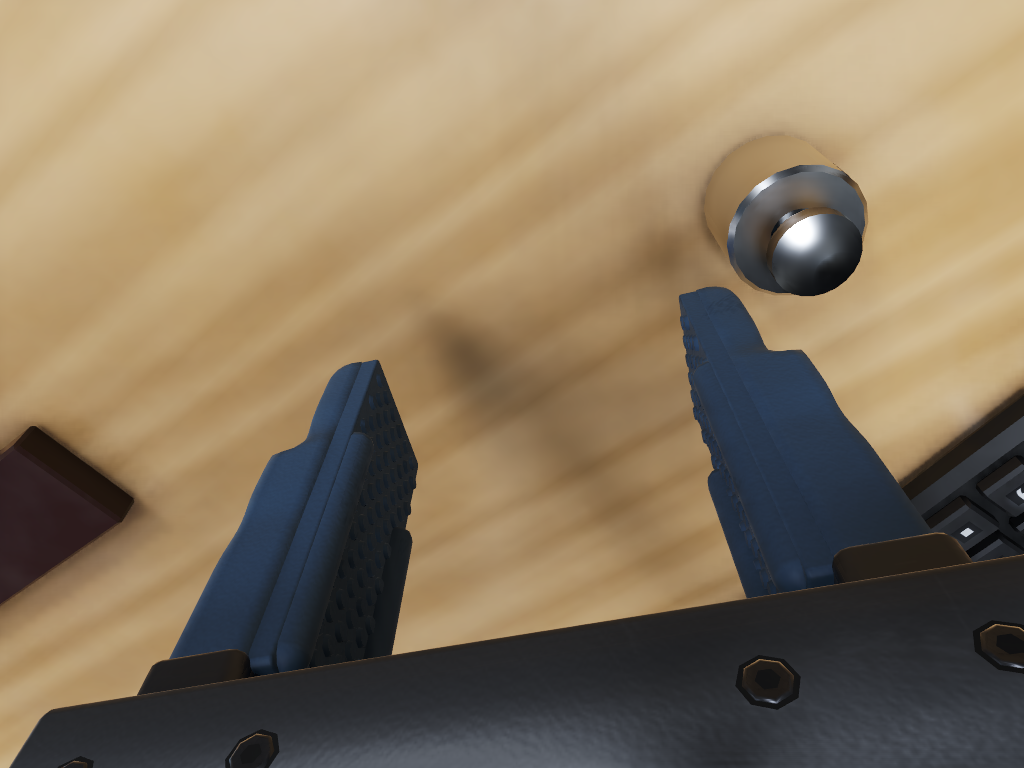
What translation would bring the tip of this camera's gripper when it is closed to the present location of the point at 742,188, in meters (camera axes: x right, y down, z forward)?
(0.048, -0.046, 0.018)

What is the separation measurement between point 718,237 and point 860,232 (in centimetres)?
3.2

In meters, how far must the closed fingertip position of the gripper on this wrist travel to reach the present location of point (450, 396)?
0.080

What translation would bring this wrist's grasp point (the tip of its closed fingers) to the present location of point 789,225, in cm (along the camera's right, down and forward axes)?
(5.4, -3.4, 0.6)

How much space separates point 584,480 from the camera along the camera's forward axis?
0.248m

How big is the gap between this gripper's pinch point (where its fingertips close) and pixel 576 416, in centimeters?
8.2

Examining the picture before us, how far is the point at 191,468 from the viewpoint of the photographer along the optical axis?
0.245 metres

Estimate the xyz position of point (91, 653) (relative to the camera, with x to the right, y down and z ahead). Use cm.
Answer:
(-17.0, 10.9, 29.7)

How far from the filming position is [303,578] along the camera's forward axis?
0.319 ft

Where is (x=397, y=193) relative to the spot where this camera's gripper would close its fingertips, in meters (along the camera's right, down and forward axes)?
(-0.036, -0.050, 0.040)

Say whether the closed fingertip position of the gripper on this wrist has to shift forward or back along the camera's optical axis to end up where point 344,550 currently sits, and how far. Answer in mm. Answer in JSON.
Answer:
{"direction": "back", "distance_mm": 40}

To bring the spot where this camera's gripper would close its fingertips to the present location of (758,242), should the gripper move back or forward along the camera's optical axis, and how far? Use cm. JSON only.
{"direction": "forward", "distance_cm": 1.9}

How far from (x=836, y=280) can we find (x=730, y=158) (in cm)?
4.3

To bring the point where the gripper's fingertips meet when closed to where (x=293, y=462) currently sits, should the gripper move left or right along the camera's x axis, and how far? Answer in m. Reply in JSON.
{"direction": "left", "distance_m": 0.042}

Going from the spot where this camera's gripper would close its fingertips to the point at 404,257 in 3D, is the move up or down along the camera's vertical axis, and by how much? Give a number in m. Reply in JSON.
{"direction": "up", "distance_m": 0.035}

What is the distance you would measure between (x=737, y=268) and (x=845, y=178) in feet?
0.098

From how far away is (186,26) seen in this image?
17.2cm

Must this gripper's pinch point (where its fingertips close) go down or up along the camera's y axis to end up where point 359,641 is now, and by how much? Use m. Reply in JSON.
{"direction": "down", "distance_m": 0.039}

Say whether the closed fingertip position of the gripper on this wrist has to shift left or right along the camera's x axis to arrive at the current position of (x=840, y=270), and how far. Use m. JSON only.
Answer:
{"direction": "right", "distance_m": 0.067}

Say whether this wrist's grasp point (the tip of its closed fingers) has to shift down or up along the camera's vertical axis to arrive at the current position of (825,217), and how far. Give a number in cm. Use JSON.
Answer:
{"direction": "up", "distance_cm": 3.6}
